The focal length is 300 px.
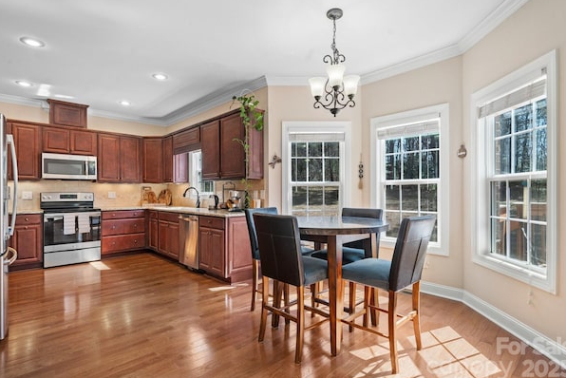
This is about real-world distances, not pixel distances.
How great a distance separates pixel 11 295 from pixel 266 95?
382cm

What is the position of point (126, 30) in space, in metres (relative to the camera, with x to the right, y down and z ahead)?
(-1.50, -1.52, 2.98)

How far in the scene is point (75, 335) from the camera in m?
2.50

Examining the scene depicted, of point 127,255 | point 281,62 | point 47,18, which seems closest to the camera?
point 47,18

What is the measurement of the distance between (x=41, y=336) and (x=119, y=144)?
409cm

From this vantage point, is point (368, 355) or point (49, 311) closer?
point (368, 355)

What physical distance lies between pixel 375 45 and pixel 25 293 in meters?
4.80

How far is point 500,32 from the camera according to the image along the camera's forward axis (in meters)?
2.66

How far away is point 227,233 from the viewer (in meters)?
3.82

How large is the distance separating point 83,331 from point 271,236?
1821 millimetres

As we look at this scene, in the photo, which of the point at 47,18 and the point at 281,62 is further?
the point at 281,62

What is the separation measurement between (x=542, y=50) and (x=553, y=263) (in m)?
1.55

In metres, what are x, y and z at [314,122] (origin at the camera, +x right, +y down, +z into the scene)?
(0.43, -0.88, 4.04)

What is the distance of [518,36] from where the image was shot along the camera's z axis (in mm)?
2464

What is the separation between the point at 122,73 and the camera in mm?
4067

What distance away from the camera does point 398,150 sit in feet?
12.4

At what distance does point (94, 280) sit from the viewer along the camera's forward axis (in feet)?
13.3

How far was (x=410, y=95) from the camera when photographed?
11.8 feet

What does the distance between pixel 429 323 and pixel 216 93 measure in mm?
4194

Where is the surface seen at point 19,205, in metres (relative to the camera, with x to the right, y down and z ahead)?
(-4.26, 0.27, 5.04)

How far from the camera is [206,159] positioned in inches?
190

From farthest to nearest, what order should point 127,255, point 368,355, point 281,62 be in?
point 127,255, point 281,62, point 368,355

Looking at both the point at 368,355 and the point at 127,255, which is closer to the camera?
the point at 368,355
